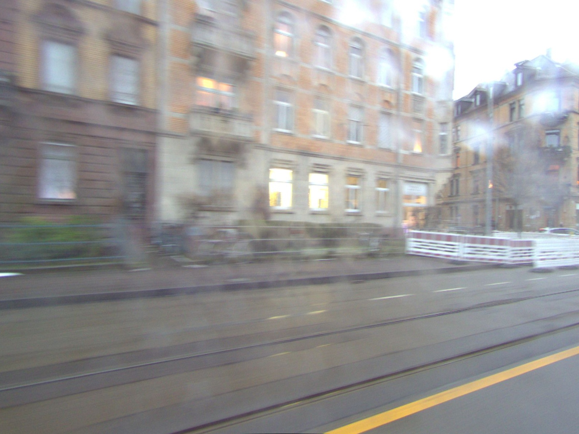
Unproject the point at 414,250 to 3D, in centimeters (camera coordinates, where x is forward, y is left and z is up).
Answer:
(1482, -519, -132)

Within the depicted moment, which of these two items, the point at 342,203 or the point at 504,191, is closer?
the point at 504,191

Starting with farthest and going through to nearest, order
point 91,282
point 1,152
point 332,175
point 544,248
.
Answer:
point 332,175 > point 544,248 > point 1,152 > point 91,282

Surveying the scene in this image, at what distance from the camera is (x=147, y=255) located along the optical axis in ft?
38.6

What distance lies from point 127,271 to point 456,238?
11.6m

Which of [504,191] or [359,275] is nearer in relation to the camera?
[359,275]

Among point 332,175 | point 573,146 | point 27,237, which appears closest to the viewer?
point 27,237

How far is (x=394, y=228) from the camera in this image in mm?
15002

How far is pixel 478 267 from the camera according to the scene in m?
13.7

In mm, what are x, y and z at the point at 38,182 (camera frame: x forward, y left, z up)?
(13622, 9591, 1266)

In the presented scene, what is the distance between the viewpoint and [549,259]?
12.9 m

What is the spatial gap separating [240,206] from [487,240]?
10.9m

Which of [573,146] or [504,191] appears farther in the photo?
[573,146]

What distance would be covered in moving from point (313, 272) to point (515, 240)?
924 cm

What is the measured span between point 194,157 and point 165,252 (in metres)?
5.52

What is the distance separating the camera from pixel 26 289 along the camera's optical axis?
6.93 m

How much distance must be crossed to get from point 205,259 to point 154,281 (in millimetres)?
2756

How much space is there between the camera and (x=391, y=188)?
75.9 feet

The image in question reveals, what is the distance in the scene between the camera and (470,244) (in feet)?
45.0

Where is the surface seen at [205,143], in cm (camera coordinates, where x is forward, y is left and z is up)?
(1675, 397, 333)

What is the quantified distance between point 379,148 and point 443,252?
1015cm

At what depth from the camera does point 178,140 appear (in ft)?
53.0

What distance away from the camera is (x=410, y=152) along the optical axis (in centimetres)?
2378
